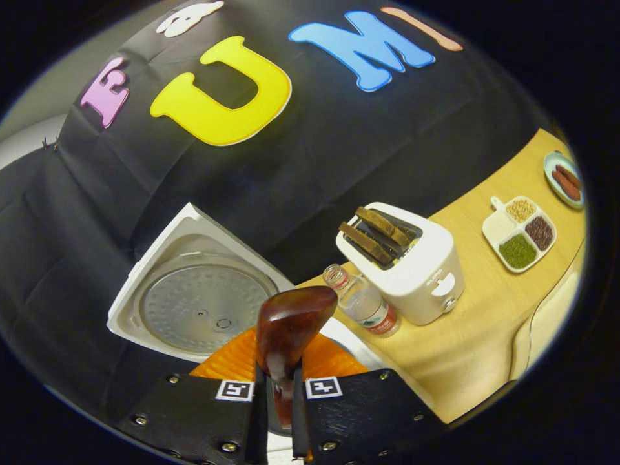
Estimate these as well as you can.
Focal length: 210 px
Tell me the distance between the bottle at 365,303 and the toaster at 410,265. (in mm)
82 mm

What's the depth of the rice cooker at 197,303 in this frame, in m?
0.201 m

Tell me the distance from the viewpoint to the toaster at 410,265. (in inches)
9.2 in

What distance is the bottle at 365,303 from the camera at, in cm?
25.7 cm

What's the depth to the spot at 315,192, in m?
0.487 m

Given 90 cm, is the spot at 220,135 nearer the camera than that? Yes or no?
Yes

